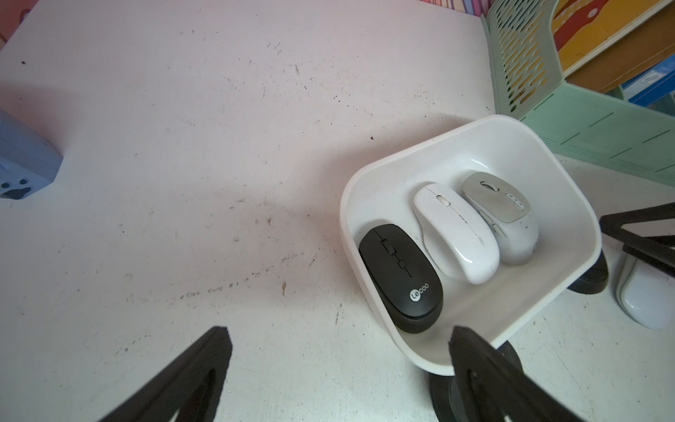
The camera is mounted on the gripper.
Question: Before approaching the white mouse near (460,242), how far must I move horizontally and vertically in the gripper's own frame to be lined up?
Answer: right by 12.0 cm; down by 4.6 cm

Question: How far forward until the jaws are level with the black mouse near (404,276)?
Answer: about 10.1 cm

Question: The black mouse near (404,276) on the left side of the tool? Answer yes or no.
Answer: no

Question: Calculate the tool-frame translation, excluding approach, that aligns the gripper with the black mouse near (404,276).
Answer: right by 5.9 cm; down by 5.9 cm

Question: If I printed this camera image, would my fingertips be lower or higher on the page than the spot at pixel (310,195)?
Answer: lower

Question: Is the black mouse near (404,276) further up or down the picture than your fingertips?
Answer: up

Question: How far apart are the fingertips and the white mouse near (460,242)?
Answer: about 18.3 cm

